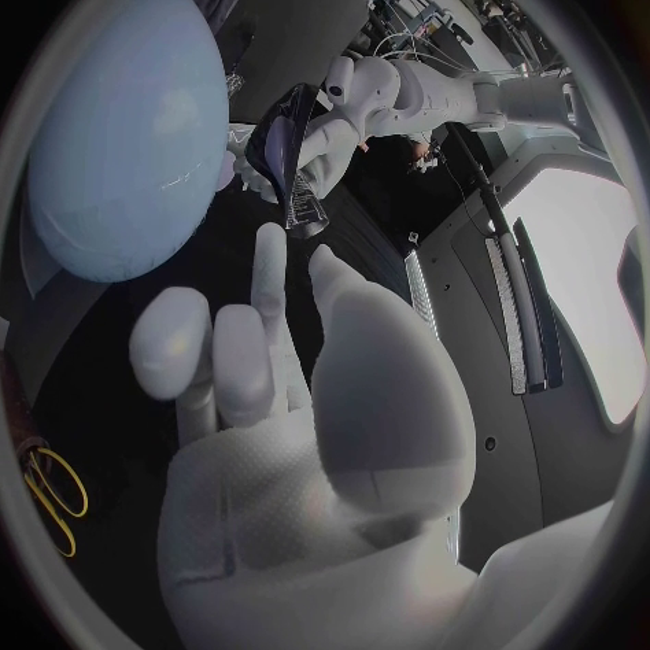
The camera sees point 413,248 at a depth of 284cm.
The distance from point 306,321 to point 199,250 is 60cm.
The distance between the lens and point 306,321 is 96cm.
Relative to the camera, point 199,250 sits at a depth of 69cm.
The camera is separated from point 187,209 by 9cm.
The estimated depth of point 383,272 from the camera is 201cm.
Checking point 417,265 against point 454,339, the one with less depth is point 454,339.
